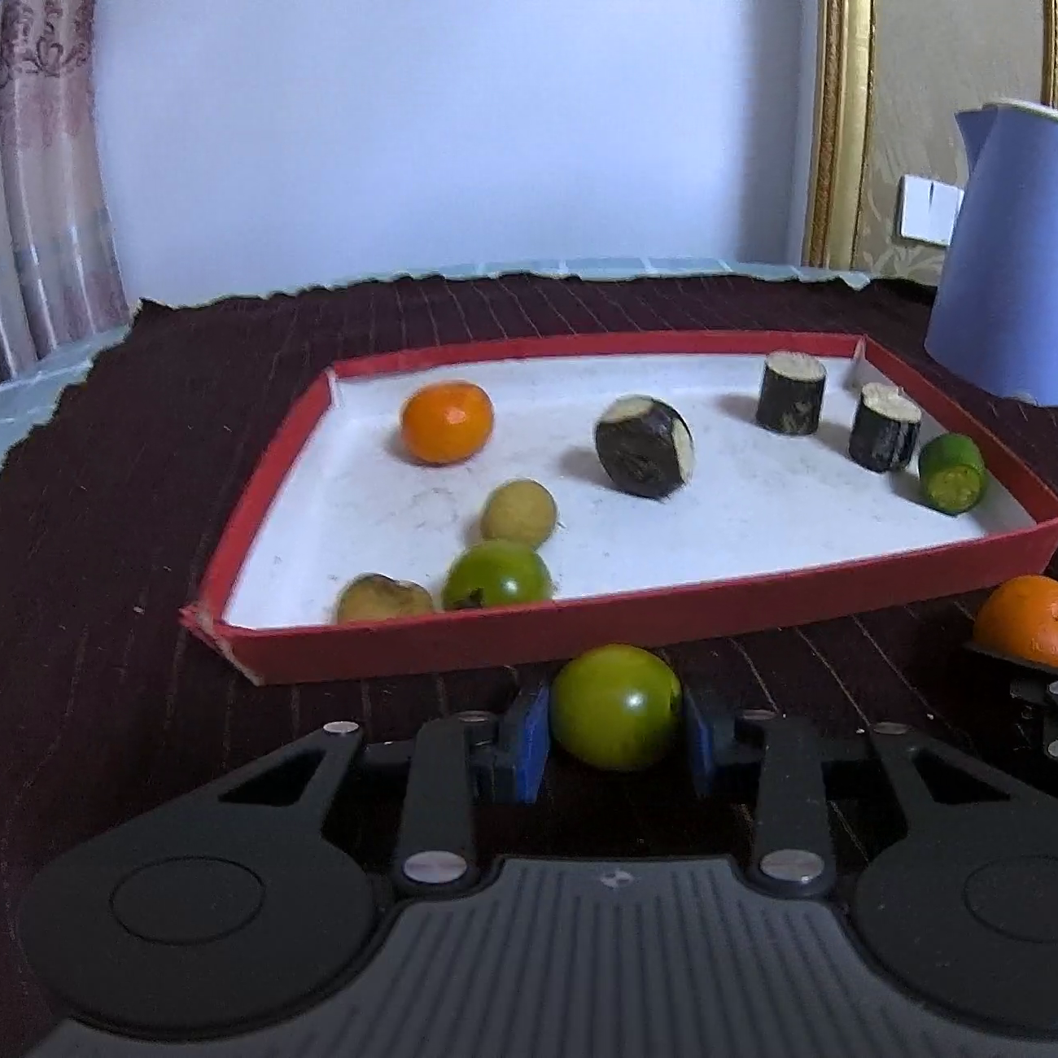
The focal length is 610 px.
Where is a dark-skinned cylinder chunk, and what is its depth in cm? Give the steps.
Location: (644, 446)
Edge pixels: (613, 402), (676, 490)
Apparent size = √((676 − 613)² + (490 − 402)²) = 108 px
Physical size ≈ 4.4 cm
Distance = focal length × physical size ÷ apparent size = 610 × 4.4 ÷ 108 = 24.9 cm
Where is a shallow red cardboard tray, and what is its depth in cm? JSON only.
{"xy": [662, 606], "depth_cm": 17.2}
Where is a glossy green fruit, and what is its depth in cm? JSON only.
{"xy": [497, 574], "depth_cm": 17.5}
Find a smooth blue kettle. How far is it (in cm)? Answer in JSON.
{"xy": [1037, 261], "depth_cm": 32.2}
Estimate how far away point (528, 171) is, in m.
0.765
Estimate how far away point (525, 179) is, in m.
0.774
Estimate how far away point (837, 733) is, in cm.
16.6
